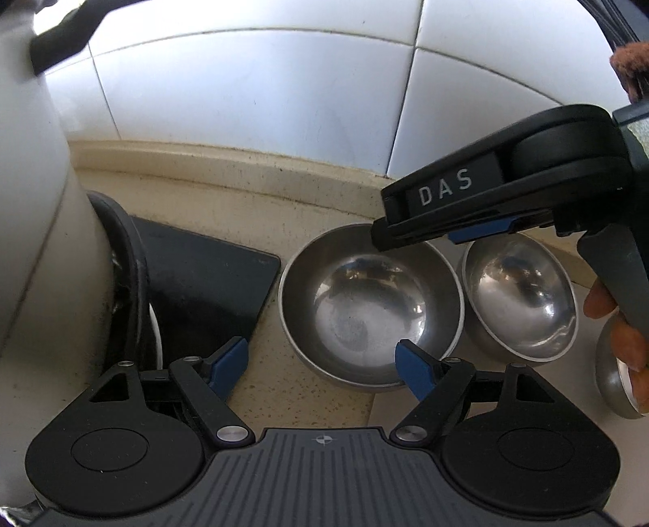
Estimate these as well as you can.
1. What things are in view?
Shiny metal bowls, a flat black slab, a speckled cream counter, white wall tiles, a black gripper, a second handheld black device and some fingers.
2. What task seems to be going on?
Someone seems to be using handheld grippers to pick up or arrange metal bowls on a counter.
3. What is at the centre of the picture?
A shiny metal bowl
4. Is the speckled cream bench at (243, 195) nearer to the point the photo was taken from than the point at (460, 224)? Reply YES or NO.
NO
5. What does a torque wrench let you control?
How tightly a fastener is turned
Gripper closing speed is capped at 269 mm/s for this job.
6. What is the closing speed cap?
269 mm/s
7. From where this photo was taken, how far away is the black slab at (203, 284)?
Roughly 9.6 in from the viewpoint.
